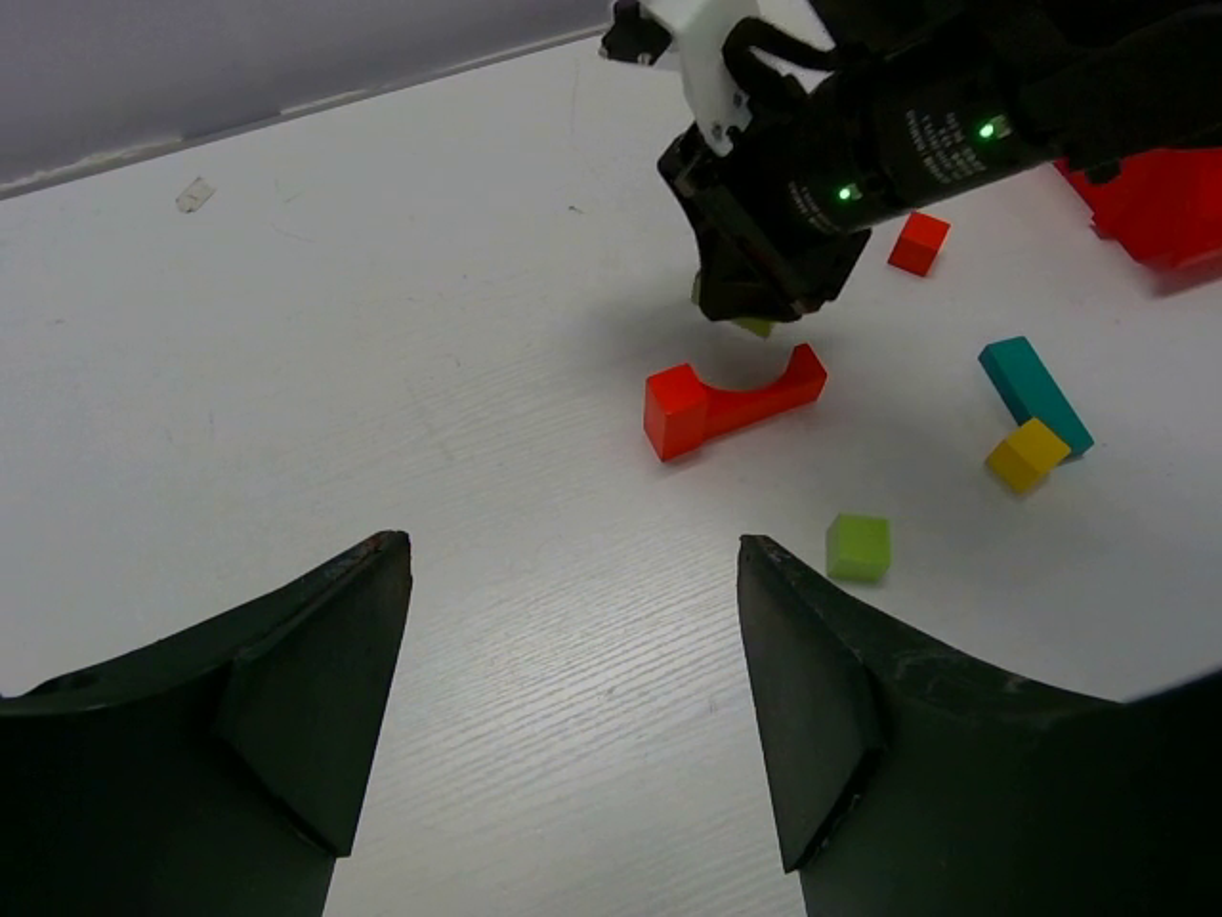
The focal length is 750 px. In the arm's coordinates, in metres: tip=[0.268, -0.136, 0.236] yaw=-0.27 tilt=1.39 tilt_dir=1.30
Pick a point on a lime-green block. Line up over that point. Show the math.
Lime-green block: at (860, 539)
Where the gripper would land: (583, 738)
Offset right in the picture ≈ 0.134 m
Offset up in the picture ≈ 0.089 m
Picture right, in the arm's axes = (cos(yaw), sin(yaw)) = (cos(-0.27), sin(-0.27)) = (0.964, -0.267)
Picture up, in the arm's axes = (-sin(yaw), cos(yaw)) = (0.267, 0.964)
Move = offset right * picture right + offset up * picture up = 0.134 * (0.964, -0.267) + 0.089 * (0.267, 0.964) = (0.153, 0.050) m
Goal = tip + move = (0.268, -0.136) + (0.153, 0.050) = (0.421, -0.086) m
Distance to move = sqrt(0.153^2 + 0.050^2) = 0.161 m
Lined up before moving (within 0.02 m)? 0.161 >= 0.02, so no
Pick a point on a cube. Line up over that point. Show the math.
Cube: at (1033, 449)
Where the gripper would land: (583, 738)
Offset right in the picture ≈ 0.233 m
Offset up in the picture ≈ 0.139 m
Picture right, in the arm's axes = (cos(yaw), sin(yaw)) = (cos(-0.27), sin(-0.27)) = (0.964, -0.267)
Picture up, in the arm's axes = (-sin(yaw), cos(yaw)) = (0.267, 0.964)
Move = offset right * picture right + offset up * picture up = 0.233 * (0.964, -0.267) + 0.139 * (0.267, 0.964) = (0.262, 0.072) m
Goal = tip + move = (0.268, -0.136) + (0.262, 0.072) = (0.530, -0.064) m
Distance to move = sqrt(0.262^2 + 0.072^2) = 0.272 m
Lined up before moving (within 0.02 m)? 0.272 >= 0.02, so no
